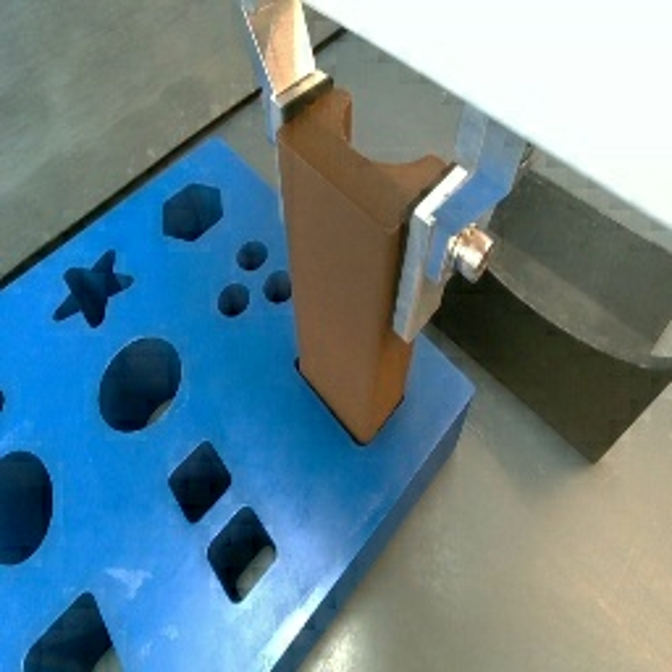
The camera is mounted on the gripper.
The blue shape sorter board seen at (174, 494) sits 19 centimeters from the camera.
